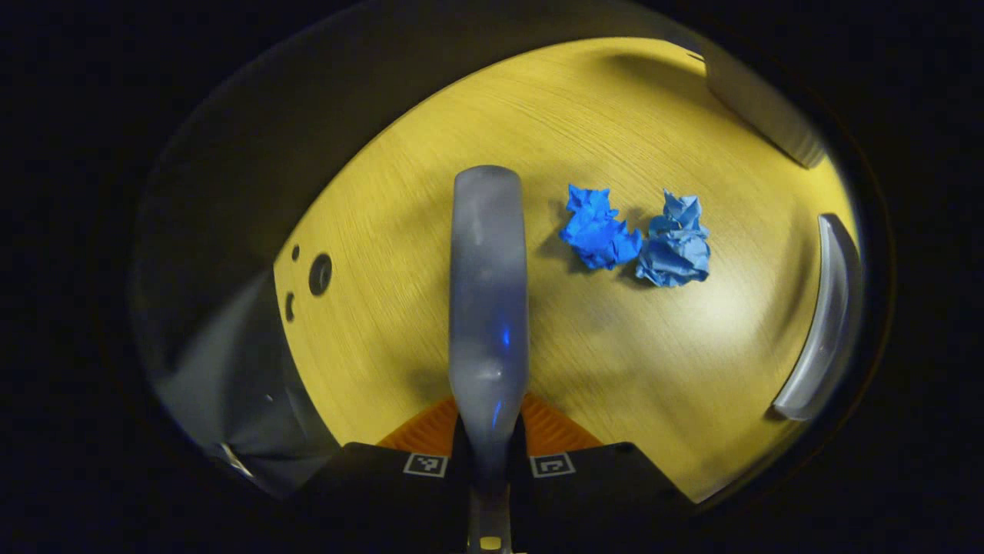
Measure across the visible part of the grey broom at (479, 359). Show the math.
Actual span ≈ 3.3 cm
Opposite edges: (449, 359), (528, 359)
Apparent span = 528 − 449 = 79 px
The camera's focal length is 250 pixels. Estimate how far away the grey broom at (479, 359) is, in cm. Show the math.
Depth = focal length × actual span ÷ apparent span = 250 × 3.3 ÷ 79 = 10.4 cm
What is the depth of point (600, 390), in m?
0.118
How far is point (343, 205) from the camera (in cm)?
23.9
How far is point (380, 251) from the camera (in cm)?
19.6
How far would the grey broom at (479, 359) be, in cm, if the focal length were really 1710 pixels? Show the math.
Depth = focal length × actual span ÷ apparent span = 1710 × 3.3 ÷ 79 = 71.4 cm
